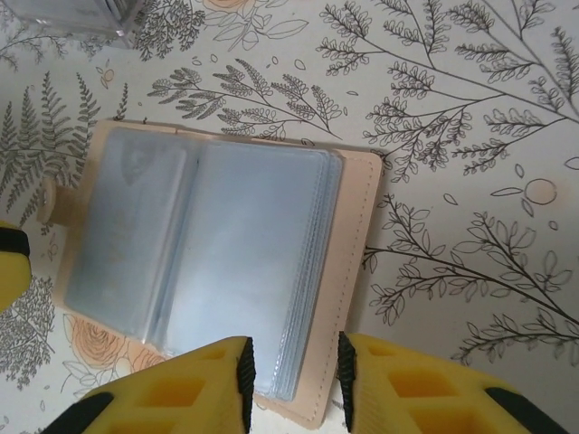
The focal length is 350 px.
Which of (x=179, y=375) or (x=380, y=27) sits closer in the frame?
(x=179, y=375)

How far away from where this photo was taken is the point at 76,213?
189 millimetres

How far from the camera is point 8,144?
0.229 metres

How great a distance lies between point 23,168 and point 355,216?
0.213 metres

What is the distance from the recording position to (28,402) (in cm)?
19.0

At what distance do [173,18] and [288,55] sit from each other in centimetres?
7.7

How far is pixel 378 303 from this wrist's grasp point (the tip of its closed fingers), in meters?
0.049

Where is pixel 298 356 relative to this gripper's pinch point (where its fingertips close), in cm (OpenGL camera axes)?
(0.1, -2.0, -4.6)

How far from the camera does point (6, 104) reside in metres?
0.235

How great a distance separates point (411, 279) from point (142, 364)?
0.424 feet

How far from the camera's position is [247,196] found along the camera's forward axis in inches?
6.15

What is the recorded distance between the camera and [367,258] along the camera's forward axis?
0.135 m

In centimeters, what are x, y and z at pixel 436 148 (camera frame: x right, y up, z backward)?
(5.4, 2.5, -13.1)

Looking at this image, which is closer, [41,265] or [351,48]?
[351,48]

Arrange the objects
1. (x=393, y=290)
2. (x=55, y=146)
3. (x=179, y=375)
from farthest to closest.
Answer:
(x=55, y=146) → (x=393, y=290) → (x=179, y=375)

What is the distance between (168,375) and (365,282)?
0.083m

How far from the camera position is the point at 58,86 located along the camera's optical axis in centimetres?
21.8

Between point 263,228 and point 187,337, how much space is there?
58 millimetres

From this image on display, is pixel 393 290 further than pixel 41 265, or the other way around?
pixel 41 265

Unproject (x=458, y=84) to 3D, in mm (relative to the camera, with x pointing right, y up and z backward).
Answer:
(62, 50, -131)

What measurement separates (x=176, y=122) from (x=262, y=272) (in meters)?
0.090

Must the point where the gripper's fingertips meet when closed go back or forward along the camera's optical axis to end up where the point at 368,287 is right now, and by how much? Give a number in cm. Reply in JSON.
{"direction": "forward", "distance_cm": 4.0}

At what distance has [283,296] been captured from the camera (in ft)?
0.473

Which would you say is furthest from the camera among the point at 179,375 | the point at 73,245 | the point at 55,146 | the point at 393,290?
the point at 55,146

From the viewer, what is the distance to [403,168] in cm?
13.4

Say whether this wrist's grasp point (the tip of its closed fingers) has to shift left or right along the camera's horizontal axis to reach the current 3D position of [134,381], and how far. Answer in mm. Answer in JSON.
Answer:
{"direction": "left", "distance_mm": 31}

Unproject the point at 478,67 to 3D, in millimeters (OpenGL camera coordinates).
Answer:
(69, 55, -129)
